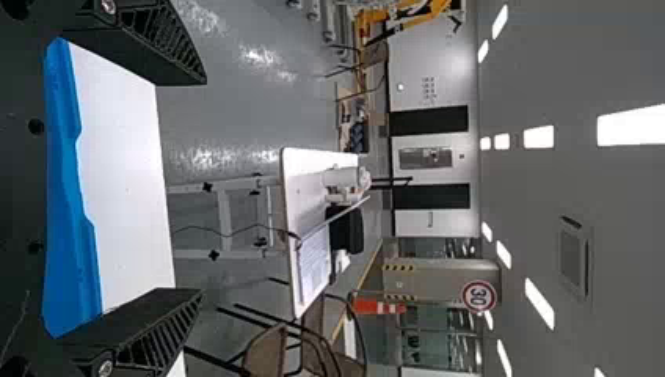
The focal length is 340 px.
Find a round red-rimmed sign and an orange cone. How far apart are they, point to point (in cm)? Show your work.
Round red-rimmed sign: at (479, 292), depth ≈ 458.5 cm
Orange cone: at (366, 307), depth ≈ 478.0 cm
Gap across the image ≈ 153.6 cm
Depth gap = 478.0 − 458.5 = 19.5 cm
Total distance = √(gap across the image² + depth gap²) = √(153.6² + 19.5²) = 154.8 cm
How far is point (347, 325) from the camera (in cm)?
477.5
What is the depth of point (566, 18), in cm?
377.2
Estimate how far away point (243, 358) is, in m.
1.336
